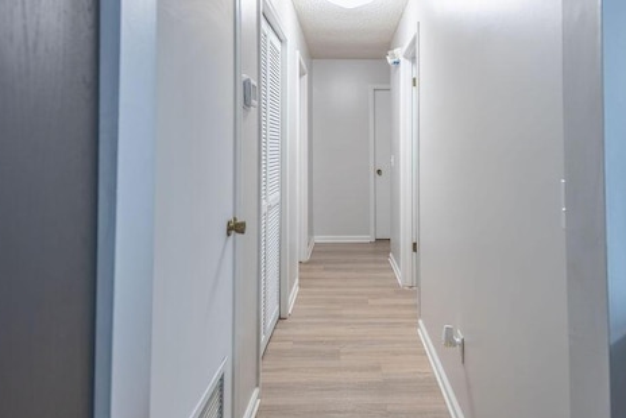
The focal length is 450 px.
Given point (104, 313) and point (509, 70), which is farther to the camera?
point (509, 70)

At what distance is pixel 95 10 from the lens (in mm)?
549

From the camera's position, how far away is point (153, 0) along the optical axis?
2.18 feet

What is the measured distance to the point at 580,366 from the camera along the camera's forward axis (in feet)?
2.58

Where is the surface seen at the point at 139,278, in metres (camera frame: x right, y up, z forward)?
(-0.25, -0.10, 0.66)

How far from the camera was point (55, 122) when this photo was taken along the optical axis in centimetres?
50

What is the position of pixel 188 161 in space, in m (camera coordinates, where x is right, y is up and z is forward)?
(-0.33, 0.13, 1.17)

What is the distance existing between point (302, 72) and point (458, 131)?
2977 millimetres

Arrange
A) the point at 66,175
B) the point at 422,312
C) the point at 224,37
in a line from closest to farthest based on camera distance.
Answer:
1. the point at 66,175
2. the point at 224,37
3. the point at 422,312

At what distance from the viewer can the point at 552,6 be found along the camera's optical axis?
0.98 m

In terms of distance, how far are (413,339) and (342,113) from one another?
3731 millimetres

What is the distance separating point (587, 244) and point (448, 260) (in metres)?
1.39

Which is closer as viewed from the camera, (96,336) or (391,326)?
(96,336)

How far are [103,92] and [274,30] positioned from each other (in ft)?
7.64

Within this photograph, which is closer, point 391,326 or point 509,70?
point 509,70

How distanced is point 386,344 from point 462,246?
3.81 ft

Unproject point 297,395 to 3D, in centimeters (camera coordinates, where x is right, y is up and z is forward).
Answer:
(-7, -90, 220)

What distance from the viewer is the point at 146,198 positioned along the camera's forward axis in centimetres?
67

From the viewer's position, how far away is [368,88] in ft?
19.3

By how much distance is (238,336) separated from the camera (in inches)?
68.1

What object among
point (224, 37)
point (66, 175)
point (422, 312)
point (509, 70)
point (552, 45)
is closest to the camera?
point (66, 175)

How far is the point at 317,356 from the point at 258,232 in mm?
916

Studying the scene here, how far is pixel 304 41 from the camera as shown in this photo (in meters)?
4.54
